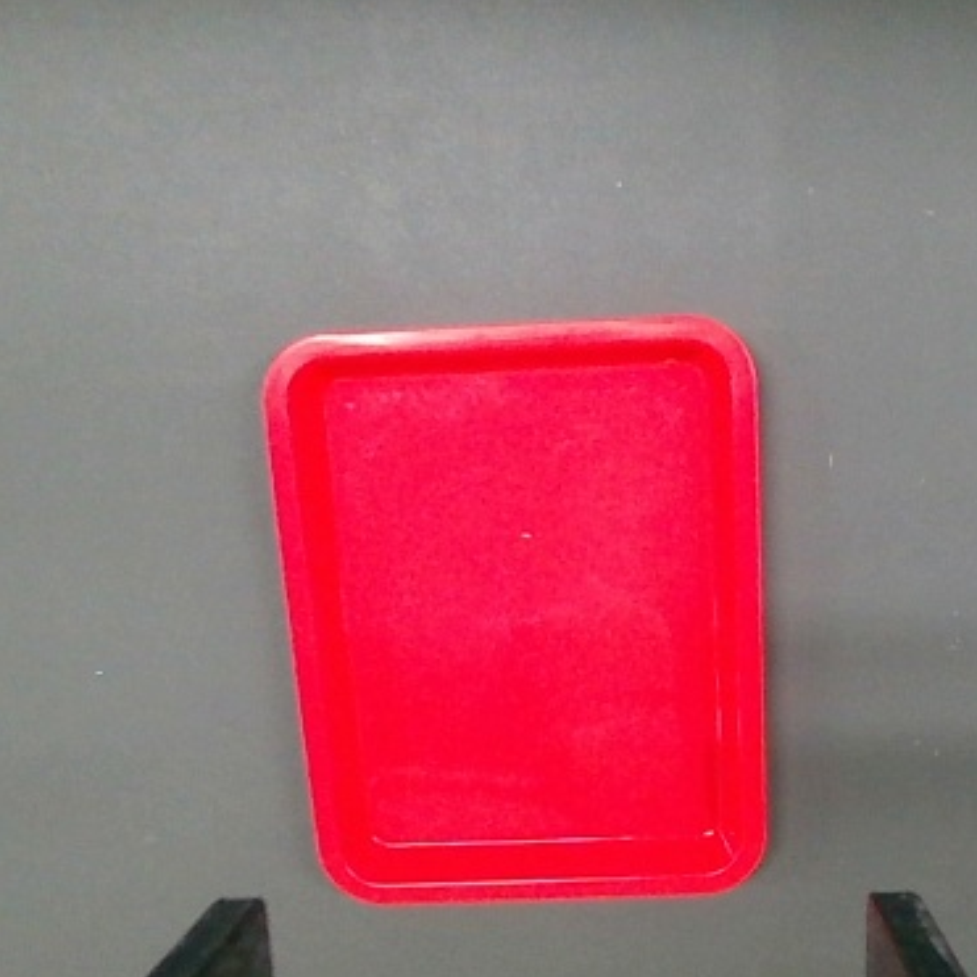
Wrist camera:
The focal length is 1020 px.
[request] will need to grip the red tray at (520, 501), how wide is it
[reply] Looks like 26.6 cm.
[request] What's the camera depth reading for the red tray at (520, 501)?
[reply] Estimated at 58.6 cm.
